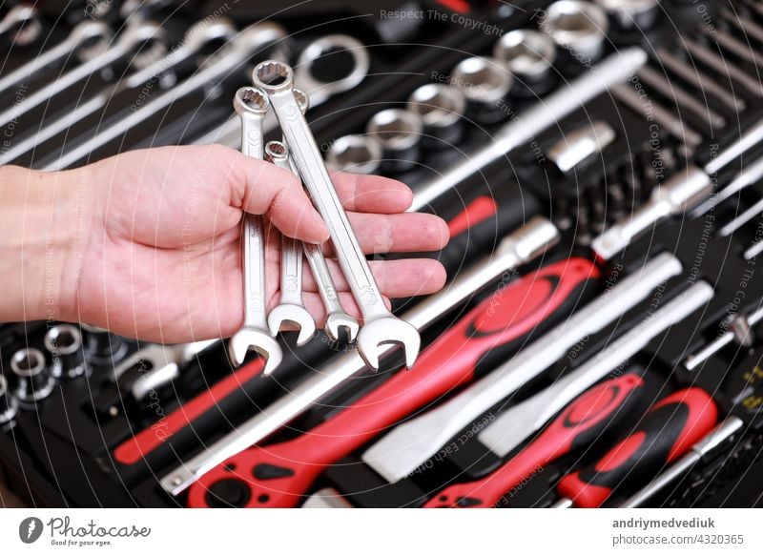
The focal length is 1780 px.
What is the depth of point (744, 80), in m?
0.962
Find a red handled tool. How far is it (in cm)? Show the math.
Location: (402, 387)
Edge pixels: (188, 504), (594, 267)
Span in pixels = √((594 - 188)² + (504 - 267)²) = 470 px
Real span ≈ 23.0 cm
Depth = focal length × real span / span in pixels = 1780 × 23.0 / 470 = 87.1 cm
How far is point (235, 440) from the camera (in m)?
0.856
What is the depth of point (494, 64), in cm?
97.3
